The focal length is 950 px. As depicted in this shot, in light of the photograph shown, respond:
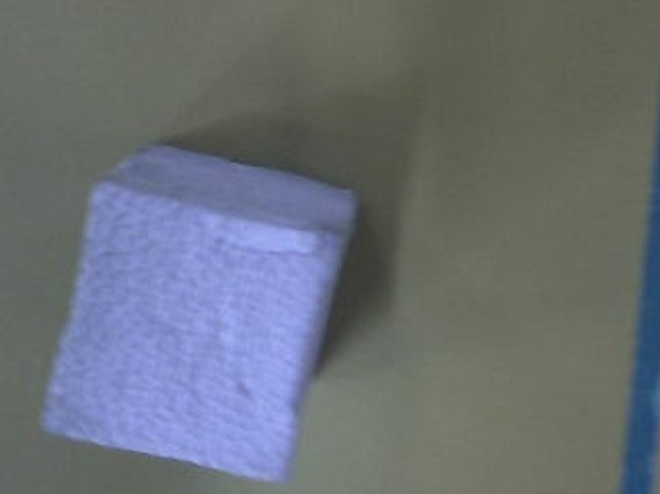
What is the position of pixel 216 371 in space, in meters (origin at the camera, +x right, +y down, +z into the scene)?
(-0.025, 0.028, 0.217)

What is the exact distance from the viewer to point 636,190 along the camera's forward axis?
0.259 m

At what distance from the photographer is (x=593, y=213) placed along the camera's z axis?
261 millimetres

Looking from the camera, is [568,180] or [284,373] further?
[568,180]

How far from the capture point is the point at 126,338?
0.711 feet

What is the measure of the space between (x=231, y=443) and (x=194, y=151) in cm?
8.4

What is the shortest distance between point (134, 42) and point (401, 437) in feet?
0.444

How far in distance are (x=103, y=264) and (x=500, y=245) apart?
110 mm

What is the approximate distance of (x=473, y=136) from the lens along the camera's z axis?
0.258m

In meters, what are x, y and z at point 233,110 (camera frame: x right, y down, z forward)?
(-0.026, -0.037, 0.260)

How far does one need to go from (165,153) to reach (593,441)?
0.485 feet

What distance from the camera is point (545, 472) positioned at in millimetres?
281

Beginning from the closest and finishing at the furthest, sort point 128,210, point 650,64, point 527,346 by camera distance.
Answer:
1. point 128,210
2. point 650,64
3. point 527,346

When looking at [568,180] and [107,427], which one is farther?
[568,180]

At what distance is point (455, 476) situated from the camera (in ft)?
0.929

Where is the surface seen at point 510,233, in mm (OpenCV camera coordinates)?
(51, -4, 264)

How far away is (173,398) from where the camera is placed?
21.9 centimetres

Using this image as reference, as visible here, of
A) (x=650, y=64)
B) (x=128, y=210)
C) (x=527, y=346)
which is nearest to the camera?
(x=128, y=210)

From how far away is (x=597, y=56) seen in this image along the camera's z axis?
25.1cm

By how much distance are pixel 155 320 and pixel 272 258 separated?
3.0 centimetres

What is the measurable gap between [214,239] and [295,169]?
5.8 centimetres

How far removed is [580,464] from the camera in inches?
11.02

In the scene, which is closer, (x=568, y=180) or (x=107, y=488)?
(x=568, y=180)
